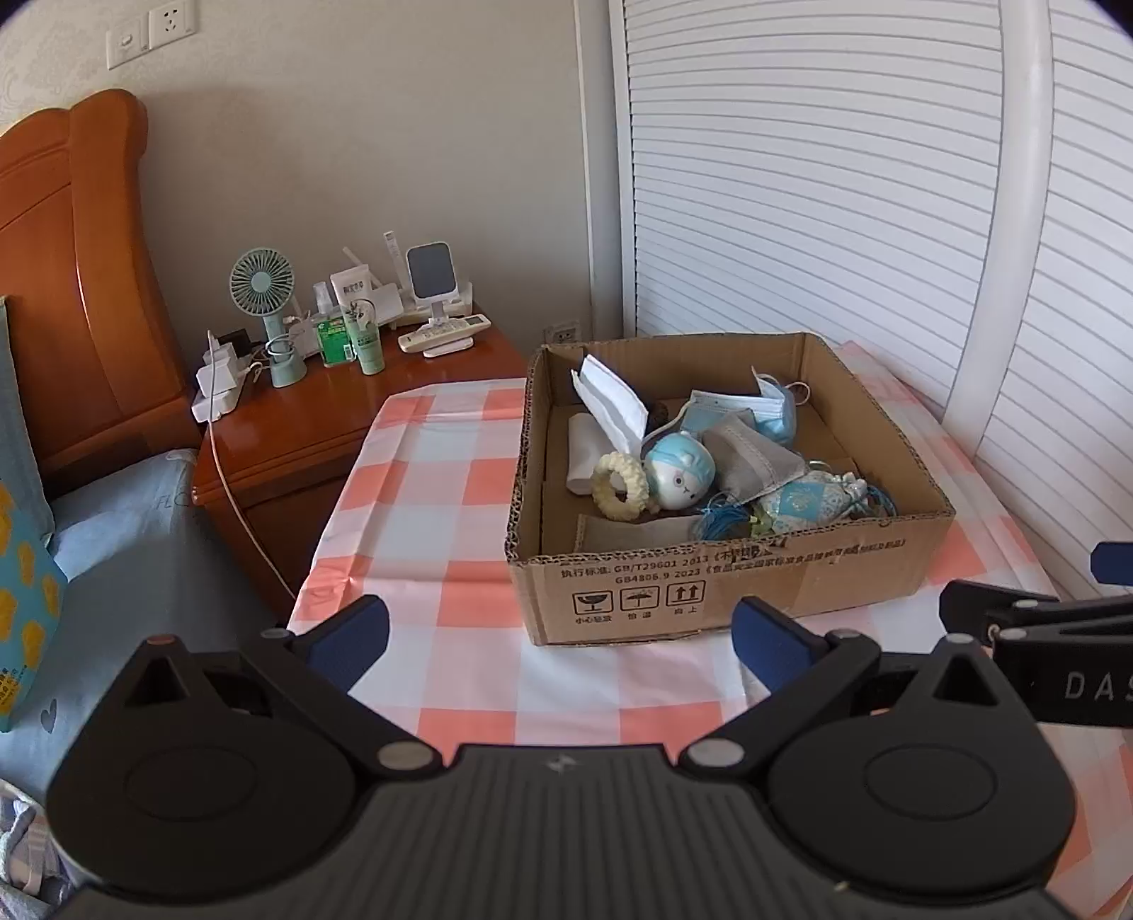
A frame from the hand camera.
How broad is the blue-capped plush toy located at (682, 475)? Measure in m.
about 0.044 metres
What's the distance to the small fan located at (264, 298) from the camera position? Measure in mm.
about 659 millimetres
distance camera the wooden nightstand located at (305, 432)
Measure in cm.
about 61.8 centimetres
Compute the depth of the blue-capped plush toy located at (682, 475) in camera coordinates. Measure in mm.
about 327 millimetres
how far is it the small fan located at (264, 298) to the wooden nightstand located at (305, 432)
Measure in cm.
about 23.9 centimetres
